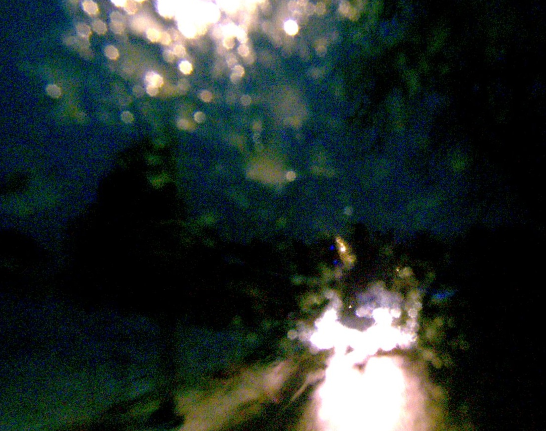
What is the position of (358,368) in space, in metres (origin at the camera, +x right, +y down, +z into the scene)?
(2.08, 3.67, 10.46)

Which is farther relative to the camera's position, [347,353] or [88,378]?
[347,353]

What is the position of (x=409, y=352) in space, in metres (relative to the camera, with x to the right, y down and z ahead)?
(4.22, 4.17, 13.08)

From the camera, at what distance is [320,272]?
6956 centimetres

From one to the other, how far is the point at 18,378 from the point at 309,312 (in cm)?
4038

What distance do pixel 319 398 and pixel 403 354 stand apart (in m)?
6.28

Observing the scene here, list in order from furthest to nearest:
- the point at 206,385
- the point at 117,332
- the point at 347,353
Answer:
the point at 117,332
the point at 347,353
the point at 206,385

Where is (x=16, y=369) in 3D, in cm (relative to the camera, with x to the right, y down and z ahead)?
(-655, 409, 1290)

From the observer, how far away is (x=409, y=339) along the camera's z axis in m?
17.6

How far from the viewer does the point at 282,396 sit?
7.86m

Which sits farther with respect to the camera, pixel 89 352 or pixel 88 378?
pixel 89 352

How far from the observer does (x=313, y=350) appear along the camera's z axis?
14.6 meters

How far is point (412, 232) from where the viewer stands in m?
53.0

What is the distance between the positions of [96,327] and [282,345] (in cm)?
1177

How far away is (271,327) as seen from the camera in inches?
1160

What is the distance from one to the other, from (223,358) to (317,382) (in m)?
7.22

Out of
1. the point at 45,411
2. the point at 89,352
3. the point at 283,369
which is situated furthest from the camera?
the point at 89,352

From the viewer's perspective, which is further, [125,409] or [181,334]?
[181,334]

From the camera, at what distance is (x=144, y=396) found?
32.5 feet

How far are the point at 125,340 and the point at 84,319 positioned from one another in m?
9.34

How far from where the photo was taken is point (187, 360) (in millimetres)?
15225

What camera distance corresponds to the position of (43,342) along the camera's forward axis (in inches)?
723

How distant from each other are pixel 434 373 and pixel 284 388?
3472 millimetres
